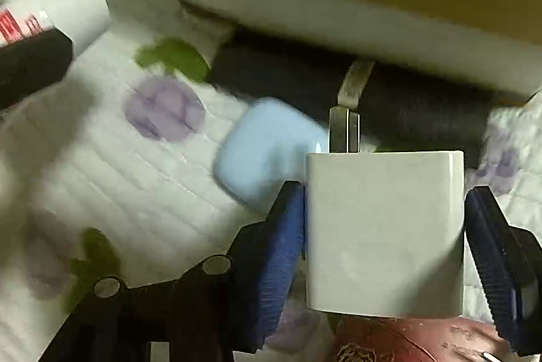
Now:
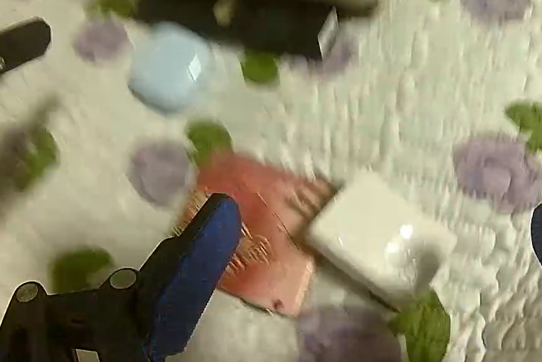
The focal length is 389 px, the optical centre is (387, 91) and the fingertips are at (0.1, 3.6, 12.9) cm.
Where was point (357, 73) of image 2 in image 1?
[525, 189]
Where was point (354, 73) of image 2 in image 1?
[521, 189]
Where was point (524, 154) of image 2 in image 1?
out of view
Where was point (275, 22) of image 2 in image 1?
[414, 111]
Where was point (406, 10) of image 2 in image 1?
out of view
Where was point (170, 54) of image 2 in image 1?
[275, 144]
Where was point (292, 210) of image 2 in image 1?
[463, 361]
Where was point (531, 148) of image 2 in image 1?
out of view
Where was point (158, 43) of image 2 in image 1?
[255, 125]
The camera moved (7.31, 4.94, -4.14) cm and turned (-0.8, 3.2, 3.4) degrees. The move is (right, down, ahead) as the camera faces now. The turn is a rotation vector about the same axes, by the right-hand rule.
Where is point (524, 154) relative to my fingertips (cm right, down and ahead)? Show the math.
Same point in image 1: out of view, so can't triangulate
Depth ≈ 18.4 cm
Right of the camera ≈ 6.8 cm
Down from the camera ≈ 3.1 cm
From the fingertips = (right, down, depth) - fingertips = (6.8, 3.1, 18.4) - (0.1, 3.6, 12.9) = (6.7, -0.5, 5.5) cm
Between the fingers? no
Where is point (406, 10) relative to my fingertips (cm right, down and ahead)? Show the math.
Same point in image 1: out of view, so can't triangulate
Depth ≈ 23.8 cm
Right of the camera = (x - centre x) × depth / focal length = (406 - 387) × 23.8 / 389 = 1.2 cm
Down from the camera = (y - centre y) × depth / focal length = (10 - 91) × 23.8 / 389 = -5.0 cm
From the fingertips = (right, down, depth) - fingertips = (1.2, -5.0, 23.8) - (0.1, 3.6, 12.9) = (1.1, -8.6, 10.9) cm
Between the fingers? no
